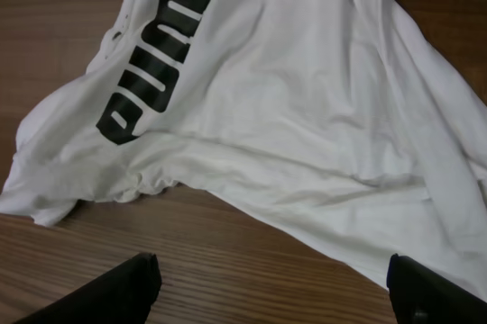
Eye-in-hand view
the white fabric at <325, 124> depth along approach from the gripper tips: 0.227 metres.
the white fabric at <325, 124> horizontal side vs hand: Right.
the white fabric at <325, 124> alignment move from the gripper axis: Right by 0.053 metres, down by 0.023 metres.
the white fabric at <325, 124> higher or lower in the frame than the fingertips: Higher.
